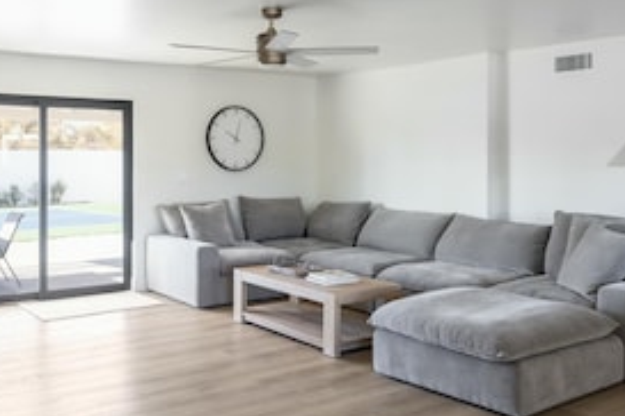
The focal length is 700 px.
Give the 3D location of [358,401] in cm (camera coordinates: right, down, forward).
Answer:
(25, 113, 410)

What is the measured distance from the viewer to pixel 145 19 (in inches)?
196

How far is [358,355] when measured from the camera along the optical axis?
201 inches

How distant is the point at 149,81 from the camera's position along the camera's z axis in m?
7.32

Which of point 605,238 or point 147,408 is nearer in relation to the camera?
point 147,408

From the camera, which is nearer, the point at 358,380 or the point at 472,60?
the point at 358,380

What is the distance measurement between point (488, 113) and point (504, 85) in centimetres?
32

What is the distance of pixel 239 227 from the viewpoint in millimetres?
7674

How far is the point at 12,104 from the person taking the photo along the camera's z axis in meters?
6.47

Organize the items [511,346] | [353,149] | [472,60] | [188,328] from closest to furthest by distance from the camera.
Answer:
1. [511,346]
2. [188,328]
3. [472,60]
4. [353,149]

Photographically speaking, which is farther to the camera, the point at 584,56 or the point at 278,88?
the point at 278,88

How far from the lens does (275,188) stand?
334 inches

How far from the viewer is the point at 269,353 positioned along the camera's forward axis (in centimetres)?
503

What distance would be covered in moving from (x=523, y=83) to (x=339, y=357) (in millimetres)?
3253

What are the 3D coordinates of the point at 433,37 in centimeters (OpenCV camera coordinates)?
(100, -143, 592)

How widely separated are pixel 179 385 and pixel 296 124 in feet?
16.0

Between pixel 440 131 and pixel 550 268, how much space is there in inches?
82.8

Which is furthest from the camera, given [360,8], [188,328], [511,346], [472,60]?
[472,60]

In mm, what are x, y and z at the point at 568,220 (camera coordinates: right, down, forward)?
(2015, 100, 5712)

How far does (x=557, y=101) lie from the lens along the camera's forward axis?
633 cm

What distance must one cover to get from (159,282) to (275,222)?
60.4 inches

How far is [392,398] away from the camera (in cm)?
415

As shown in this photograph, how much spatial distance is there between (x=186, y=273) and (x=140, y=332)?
1167 mm
